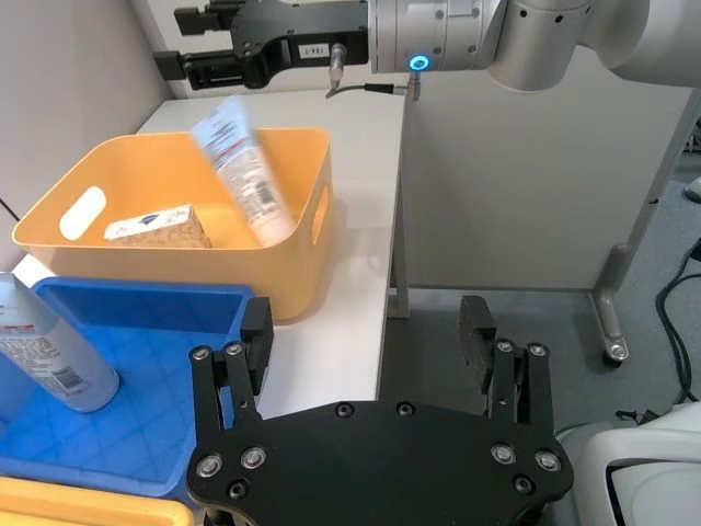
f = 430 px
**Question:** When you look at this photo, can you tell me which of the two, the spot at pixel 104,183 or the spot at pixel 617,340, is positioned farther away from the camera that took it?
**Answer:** The more distant is the spot at pixel 617,340.

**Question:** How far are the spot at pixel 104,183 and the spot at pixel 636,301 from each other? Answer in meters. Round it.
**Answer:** Around 1.36 m.

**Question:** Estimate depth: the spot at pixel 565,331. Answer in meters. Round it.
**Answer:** The spot at pixel 565,331 sits about 1.18 m away.

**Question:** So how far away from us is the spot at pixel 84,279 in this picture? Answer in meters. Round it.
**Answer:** Roughly 0.42 m from the viewpoint.

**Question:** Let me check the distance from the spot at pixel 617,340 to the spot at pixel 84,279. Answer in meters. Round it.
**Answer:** About 1.16 m apart.

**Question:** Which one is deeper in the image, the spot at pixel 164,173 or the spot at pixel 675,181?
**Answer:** The spot at pixel 675,181 sits farther back.

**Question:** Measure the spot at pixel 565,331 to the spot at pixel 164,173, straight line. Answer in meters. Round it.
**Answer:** My estimate is 1.09 m.

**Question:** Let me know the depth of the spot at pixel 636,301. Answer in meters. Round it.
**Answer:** I'd say 1.24 m.

